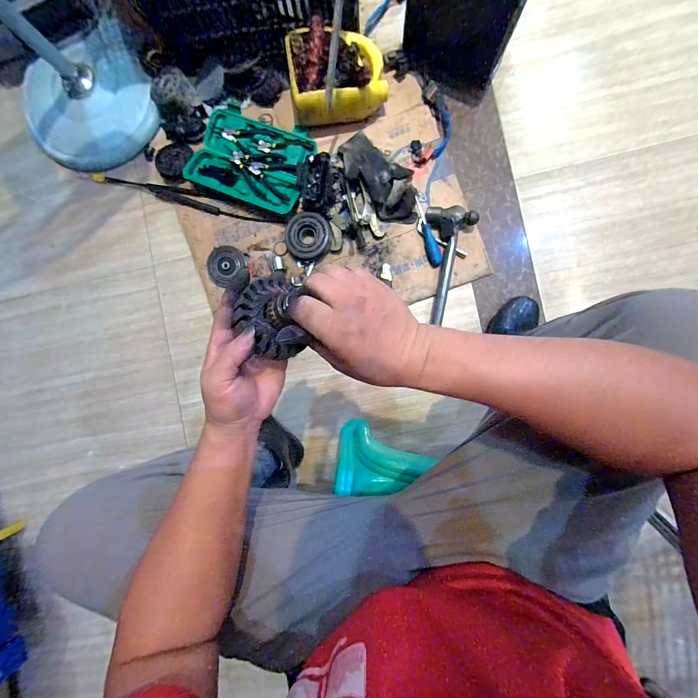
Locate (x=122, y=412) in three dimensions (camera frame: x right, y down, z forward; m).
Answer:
(-0.610, 0.172, 0.821)

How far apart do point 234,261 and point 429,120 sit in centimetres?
61.0

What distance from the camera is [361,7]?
76.7cm

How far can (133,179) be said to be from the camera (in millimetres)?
849

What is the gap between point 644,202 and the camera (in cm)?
72.6

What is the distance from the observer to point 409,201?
2.442ft

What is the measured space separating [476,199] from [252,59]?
2.155ft

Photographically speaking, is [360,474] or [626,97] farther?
[626,97]

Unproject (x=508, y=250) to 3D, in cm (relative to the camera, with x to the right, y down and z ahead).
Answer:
(39.4, -24.5, 75.6)

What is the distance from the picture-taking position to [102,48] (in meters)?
0.82

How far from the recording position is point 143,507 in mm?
373

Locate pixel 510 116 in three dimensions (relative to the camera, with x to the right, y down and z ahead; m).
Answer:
(0.455, -0.654, 0.859)

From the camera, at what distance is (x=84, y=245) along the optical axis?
853 millimetres

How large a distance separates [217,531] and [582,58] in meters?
1.29

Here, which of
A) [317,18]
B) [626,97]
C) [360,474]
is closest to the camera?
[360,474]

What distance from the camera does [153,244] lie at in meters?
0.83

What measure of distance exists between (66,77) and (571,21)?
51.64 inches

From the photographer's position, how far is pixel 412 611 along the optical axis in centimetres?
34.4

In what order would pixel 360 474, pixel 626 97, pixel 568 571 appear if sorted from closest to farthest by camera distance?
pixel 568 571
pixel 360 474
pixel 626 97

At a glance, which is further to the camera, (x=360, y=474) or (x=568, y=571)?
(x=360, y=474)

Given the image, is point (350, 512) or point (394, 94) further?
point (394, 94)

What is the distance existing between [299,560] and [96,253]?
95.7cm

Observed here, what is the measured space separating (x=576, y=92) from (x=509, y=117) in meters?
0.16
